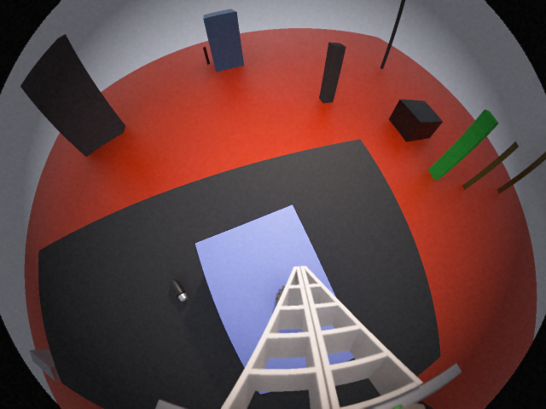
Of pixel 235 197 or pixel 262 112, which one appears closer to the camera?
pixel 235 197

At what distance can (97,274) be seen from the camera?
28.8cm

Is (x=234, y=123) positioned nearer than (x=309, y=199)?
No

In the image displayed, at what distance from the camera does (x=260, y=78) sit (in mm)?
1721

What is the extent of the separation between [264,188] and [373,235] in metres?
0.24

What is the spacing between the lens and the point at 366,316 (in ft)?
0.86

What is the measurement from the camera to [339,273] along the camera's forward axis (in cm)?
29.6

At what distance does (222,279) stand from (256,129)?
136.1cm

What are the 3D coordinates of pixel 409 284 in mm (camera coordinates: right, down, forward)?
(277, 162, 276)

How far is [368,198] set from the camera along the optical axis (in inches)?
13.78

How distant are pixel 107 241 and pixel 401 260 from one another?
26.89 inches

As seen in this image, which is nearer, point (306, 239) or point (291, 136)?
point (306, 239)

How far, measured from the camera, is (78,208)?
3.856 ft

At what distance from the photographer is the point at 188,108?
5.128ft

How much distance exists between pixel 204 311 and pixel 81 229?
480 mm

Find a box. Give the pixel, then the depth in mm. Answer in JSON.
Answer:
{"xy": [257, 278], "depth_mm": 217}

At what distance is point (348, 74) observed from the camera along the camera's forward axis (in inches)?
70.67

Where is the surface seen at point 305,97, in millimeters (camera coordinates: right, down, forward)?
(320, -1043, 1555)

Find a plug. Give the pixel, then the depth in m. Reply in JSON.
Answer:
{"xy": [178, 290], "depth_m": 0.271}
